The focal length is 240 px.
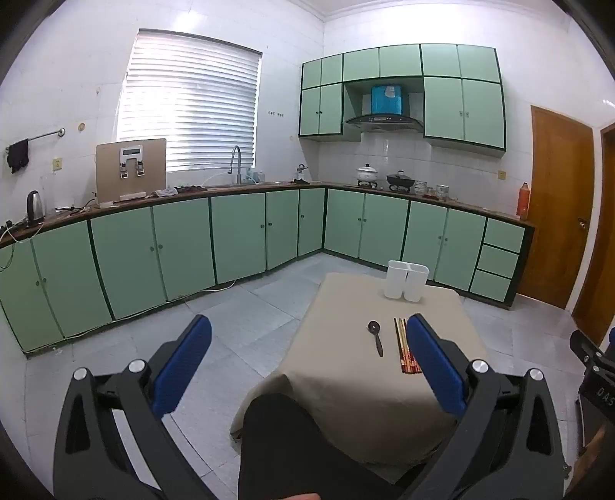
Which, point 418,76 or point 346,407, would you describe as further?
point 418,76

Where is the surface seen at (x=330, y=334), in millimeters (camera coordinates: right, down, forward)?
(60, 225, 619)

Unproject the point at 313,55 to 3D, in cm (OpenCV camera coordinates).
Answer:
(5.8, -272.5, 243.7)

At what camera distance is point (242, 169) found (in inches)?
88.70

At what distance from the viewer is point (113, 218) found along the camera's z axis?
1013 millimetres

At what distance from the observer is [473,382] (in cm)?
6.0

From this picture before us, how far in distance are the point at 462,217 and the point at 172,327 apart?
2.316 meters

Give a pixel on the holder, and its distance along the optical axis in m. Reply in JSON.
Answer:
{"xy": [406, 280], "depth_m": 0.781}

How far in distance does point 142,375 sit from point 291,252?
2.241 meters

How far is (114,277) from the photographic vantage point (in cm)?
108.2

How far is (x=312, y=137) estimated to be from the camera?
2.721 metres

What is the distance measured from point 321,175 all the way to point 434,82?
1.953 m

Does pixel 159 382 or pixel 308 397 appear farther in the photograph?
pixel 308 397

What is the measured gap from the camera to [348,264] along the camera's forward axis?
2.469 meters

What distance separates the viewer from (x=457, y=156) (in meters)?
1.974

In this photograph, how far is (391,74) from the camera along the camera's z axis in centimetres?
175.4

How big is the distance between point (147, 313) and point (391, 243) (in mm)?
2159

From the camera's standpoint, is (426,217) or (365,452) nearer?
(365,452)
